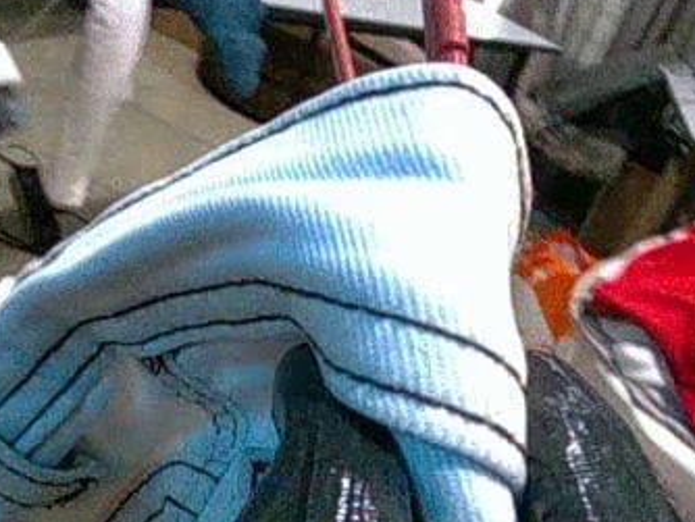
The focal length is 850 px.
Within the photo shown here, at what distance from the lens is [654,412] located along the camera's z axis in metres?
0.590

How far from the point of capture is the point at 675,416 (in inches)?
23.15

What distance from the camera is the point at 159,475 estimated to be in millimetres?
128

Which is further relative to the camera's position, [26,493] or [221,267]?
[26,493]

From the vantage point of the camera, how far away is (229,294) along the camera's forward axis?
92 mm

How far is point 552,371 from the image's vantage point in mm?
84

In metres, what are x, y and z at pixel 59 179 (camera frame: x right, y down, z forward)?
(-0.341, -0.095, 1.014)

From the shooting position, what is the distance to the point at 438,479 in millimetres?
66

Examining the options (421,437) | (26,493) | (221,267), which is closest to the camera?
(421,437)

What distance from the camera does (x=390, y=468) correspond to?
0.067m

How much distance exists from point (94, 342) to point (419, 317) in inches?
2.42

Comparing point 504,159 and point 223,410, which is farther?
point 223,410

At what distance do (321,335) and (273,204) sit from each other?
14 millimetres

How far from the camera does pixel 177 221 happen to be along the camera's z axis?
9.2cm

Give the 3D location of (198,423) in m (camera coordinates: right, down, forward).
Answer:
(-0.021, 0.023, 0.118)

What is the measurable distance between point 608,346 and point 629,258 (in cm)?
11.2

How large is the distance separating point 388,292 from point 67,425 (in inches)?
2.91

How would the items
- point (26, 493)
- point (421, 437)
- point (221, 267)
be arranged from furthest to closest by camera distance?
point (26, 493)
point (221, 267)
point (421, 437)

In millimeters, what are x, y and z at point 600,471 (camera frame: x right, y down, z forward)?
(21, 18, 68)

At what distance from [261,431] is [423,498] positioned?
0.154ft

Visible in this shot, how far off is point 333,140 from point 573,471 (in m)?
0.039

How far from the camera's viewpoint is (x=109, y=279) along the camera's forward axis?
0.340ft

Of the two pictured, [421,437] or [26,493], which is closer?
[421,437]
